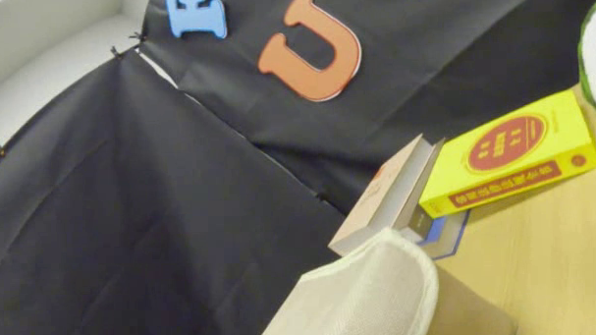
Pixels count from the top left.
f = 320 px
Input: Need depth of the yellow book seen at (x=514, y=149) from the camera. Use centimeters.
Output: Estimated at 34.3 centimeters.
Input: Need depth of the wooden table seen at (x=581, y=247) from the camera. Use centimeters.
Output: Estimated at 18.7 centimeters.
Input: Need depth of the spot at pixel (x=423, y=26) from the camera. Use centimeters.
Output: Estimated at 62.3 centimeters.
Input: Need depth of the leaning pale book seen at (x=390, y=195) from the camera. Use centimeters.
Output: Estimated at 50.1 centimeters.
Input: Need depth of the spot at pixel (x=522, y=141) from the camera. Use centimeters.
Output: Estimated at 34.0 centimeters.
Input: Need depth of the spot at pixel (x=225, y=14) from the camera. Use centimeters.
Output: Estimated at 98.1 centimeters.
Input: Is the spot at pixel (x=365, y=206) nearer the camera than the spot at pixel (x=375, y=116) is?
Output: yes
